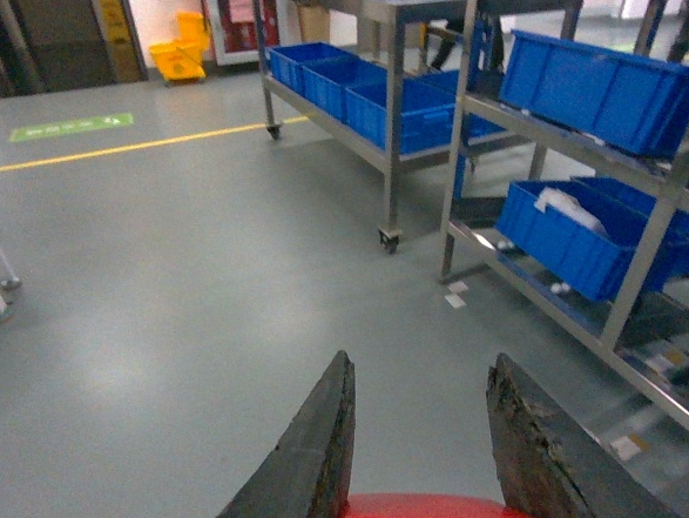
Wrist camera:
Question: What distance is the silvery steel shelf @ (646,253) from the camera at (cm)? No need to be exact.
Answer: 93 centimetres

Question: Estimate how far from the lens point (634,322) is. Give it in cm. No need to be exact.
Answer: 107 centimetres

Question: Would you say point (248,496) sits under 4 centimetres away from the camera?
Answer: no

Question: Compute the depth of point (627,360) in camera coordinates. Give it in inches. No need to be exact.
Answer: 41 inches

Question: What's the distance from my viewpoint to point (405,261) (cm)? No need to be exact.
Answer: 183 centimetres

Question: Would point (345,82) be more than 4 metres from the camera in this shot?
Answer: no

